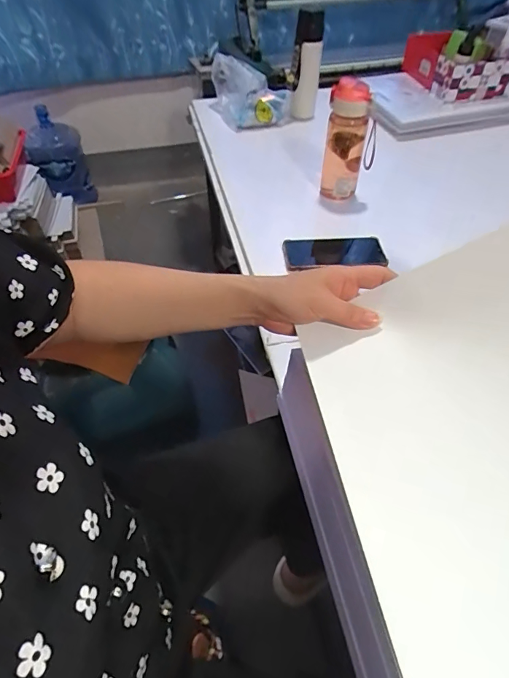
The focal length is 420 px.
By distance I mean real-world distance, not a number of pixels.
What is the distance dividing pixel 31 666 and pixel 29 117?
2.398 meters

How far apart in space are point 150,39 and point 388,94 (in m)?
1.355

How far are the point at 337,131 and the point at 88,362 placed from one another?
643 millimetres

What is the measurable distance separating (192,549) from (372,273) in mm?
369

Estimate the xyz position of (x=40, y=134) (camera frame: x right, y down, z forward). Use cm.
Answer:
(-105.0, -100.4, 207.3)

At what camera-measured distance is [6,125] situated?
1654 mm

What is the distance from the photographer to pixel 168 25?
6.254ft

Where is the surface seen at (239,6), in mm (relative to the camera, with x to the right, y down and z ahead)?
(-52, -1160, 1475)

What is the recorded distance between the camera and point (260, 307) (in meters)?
0.406

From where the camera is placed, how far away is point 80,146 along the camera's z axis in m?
2.154

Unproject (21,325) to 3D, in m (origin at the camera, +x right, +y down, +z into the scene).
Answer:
(-0.192, -0.011, 0.348)

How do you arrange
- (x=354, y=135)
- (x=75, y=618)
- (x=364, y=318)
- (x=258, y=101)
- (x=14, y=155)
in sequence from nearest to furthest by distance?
(x=75, y=618)
(x=364, y=318)
(x=354, y=135)
(x=258, y=101)
(x=14, y=155)

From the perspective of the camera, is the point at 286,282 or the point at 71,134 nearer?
the point at 286,282

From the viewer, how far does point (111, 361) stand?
0.840 meters

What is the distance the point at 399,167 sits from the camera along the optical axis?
1.188m

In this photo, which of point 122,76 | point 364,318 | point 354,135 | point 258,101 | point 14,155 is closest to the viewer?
point 364,318

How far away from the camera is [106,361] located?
835mm

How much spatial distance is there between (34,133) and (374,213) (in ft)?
5.632

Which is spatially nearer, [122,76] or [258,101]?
[258,101]

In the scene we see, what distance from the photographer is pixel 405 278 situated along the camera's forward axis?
38.8 centimetres

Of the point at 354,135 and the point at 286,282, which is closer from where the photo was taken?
the point at 286,282

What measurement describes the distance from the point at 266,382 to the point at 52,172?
170.4 cm

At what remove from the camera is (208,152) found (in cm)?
98.6
